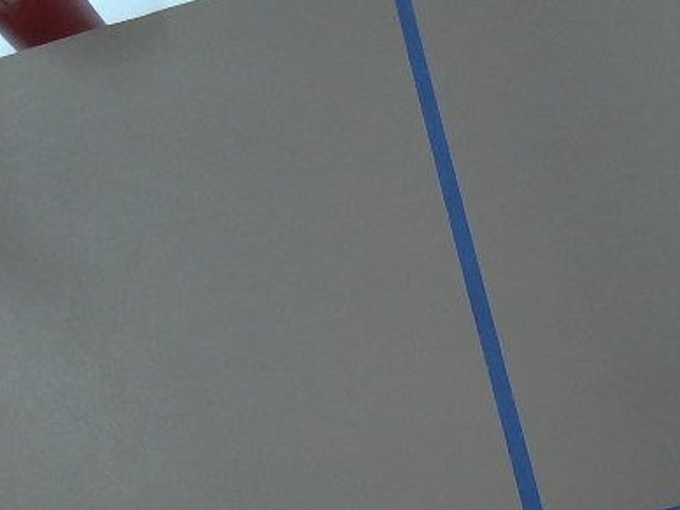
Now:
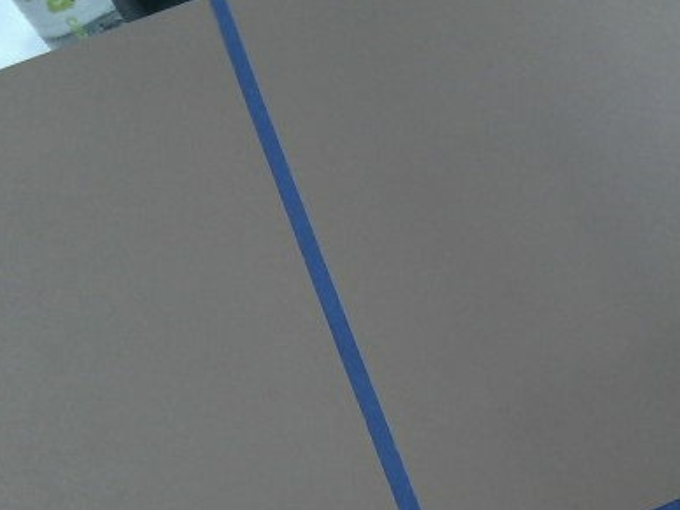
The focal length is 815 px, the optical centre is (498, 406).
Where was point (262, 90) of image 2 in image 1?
[424, 45]
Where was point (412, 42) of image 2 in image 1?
[572, 11]
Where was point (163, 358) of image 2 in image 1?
[311, 289]
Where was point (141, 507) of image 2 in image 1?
[280, 421]
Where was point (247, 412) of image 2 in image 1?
[382, 348]
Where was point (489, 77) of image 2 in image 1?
[643, 53]
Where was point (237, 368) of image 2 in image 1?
[376, 307]
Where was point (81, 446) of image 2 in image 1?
[232, 360]
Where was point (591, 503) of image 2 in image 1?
out of view
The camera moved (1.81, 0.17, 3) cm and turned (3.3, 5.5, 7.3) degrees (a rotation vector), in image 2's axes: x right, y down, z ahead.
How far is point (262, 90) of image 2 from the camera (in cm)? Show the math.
Match in image 1: (424, 45)
Lens distortion: small
With the camera's turn undone = (424, 45) rotated by (-3.3, -5.5, -7.3) degrees = (305, 112)
Disparity in x = 305 - 262 = 43 px
Pixels from centre = 305 - 498 = -193 px
Depth = (focal length * move right - pixels from centre * move ahead) / disparity = (815 * 1.81 - (-193) * 3) / 43 = (1475.15 - (-579)) / 43 = 2054.15 / 43 = 47.8 cm
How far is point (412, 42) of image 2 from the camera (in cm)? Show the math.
Match in image 1: (572, 11)
Lens distortion: small
With the camera's turn undone = (572, 11) rotated by (-3.3, -5.5, -7.3) degrees = (446, 67)
Disparity in x = 446 - 412 = 34 px
Pixels from centre = 446 - 498 = -52 px
Depth = (focal length * move right - pixels from centre * move ahead) / disparity = (815 * 1.81 - (-52) * 3) / 34 = (1475.15 - (-156)) / 34 = 1631.15 / 34 = 48.0 cm
